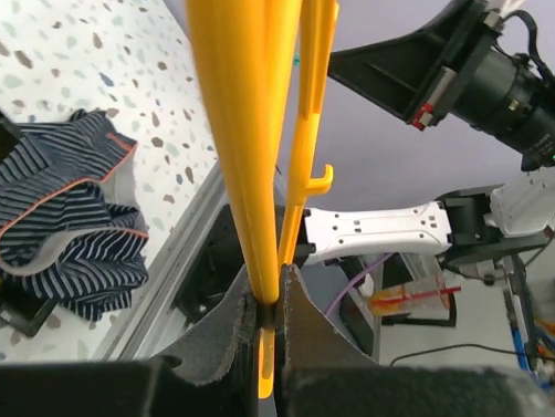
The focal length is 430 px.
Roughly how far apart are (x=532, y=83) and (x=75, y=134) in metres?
0.408

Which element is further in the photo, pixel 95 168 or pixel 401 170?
pixel 401 170

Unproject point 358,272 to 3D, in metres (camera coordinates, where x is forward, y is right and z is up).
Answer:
(0.998, 0.189, -0.148)

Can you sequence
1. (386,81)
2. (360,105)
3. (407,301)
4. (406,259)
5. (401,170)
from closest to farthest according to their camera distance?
(386,81)
(360,105)
(401,170)
(407,301)
(406,259)

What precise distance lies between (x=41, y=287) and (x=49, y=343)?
0.103 metres

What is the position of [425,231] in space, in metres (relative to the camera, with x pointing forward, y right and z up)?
(0.548, 0.191, -0.030)

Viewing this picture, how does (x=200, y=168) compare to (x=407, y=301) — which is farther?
(x=407, y=301)

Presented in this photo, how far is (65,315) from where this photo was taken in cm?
41.6

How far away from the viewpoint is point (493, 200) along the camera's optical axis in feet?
1.801

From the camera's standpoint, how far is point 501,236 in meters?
0.552

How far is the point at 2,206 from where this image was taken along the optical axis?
30.6 centimetres

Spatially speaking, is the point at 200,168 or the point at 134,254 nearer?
the point at 134,254

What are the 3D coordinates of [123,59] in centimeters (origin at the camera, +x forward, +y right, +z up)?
(58.3, -20.7, 20.1)

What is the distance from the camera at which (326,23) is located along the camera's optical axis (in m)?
0.114

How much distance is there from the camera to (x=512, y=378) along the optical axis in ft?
0.107

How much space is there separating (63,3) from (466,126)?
2.031 feet

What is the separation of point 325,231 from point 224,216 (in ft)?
0.623

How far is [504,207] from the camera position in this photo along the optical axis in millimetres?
523

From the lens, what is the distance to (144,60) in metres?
0.618

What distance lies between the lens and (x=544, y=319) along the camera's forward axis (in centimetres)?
259.5

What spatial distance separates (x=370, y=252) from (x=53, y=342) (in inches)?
14.62

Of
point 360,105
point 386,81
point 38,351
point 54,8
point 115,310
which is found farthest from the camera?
point 360,105

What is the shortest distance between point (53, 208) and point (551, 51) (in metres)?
0.681
